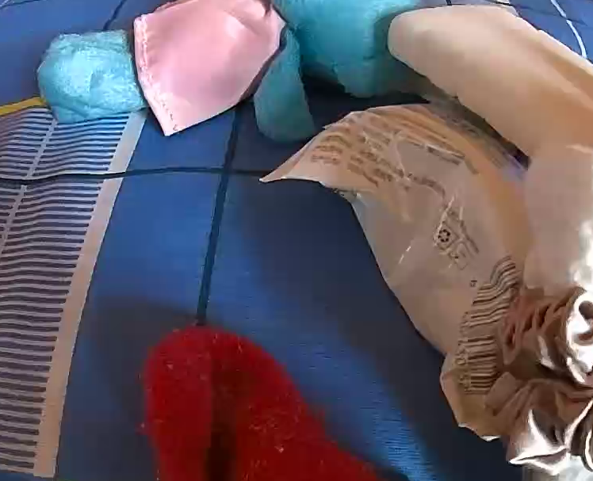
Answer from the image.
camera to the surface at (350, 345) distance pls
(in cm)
I'd say 13.3 centimetres.
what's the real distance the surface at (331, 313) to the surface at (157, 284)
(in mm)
I get 53 millimetres.
